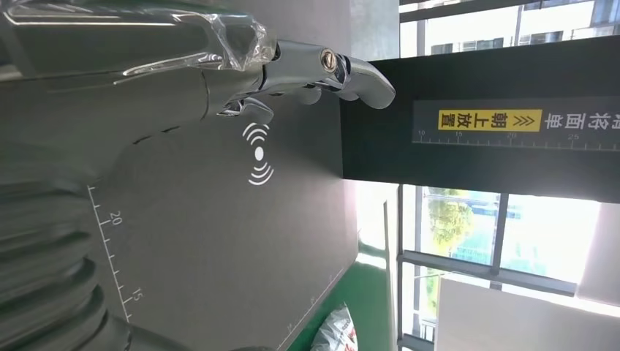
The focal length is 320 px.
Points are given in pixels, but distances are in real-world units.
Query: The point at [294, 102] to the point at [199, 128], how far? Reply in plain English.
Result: My estimate is 12.4 centimeters.
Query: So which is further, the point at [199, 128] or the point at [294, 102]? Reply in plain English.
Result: The point at [294, 102] is deeper.
